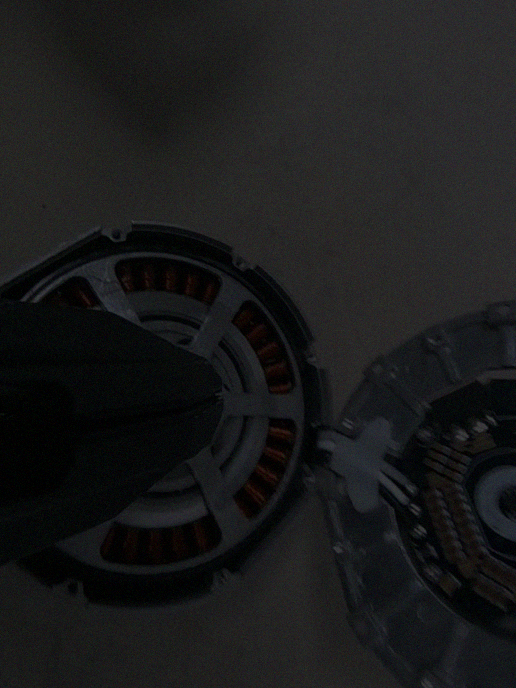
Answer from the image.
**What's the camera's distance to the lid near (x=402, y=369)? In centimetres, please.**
12.0 cm

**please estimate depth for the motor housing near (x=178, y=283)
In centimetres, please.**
12.3 cm

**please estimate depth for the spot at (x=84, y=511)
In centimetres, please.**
6.0 cm

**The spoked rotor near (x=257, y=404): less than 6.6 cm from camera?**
No

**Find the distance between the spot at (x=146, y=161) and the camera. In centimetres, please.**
15.1 cm

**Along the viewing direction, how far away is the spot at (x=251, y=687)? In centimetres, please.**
12.8 cm

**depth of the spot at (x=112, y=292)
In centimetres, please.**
11.2 cm

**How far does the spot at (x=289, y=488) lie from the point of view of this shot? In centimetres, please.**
11.7 cm

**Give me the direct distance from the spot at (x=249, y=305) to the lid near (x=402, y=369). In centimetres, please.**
4.5 cm

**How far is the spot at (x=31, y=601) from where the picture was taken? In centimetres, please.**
11.3 cm

